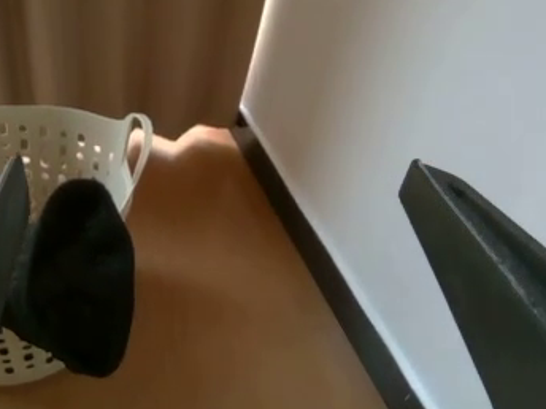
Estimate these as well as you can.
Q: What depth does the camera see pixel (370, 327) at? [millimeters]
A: 960 millimeters.
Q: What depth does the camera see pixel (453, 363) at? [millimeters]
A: 795 millimeters.
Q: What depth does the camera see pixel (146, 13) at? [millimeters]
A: 1000 millimeters.
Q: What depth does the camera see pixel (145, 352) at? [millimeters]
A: 910 millimeters.
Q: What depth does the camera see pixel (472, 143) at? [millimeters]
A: 713 millimeters.
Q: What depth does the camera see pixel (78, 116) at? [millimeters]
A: 816 millimeters.
